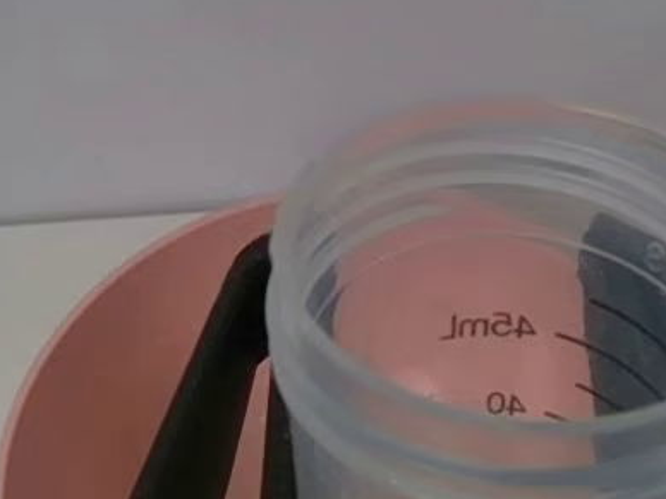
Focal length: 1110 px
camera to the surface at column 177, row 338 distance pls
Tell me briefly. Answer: 0.294 metres or so.
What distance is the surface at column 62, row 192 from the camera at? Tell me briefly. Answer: 0.379 metres.
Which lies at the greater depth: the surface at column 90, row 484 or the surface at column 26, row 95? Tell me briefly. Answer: The surface at column 26, row 95, I'd say.
